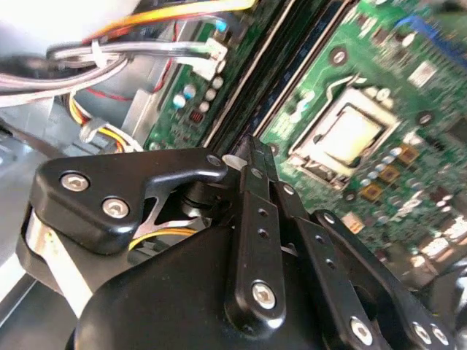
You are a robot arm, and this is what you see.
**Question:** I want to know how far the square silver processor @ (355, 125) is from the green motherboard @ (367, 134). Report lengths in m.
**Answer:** 0.011 meters

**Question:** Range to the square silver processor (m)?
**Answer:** 0.194 meters

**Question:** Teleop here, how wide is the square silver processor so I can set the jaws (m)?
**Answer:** 0.066 meters

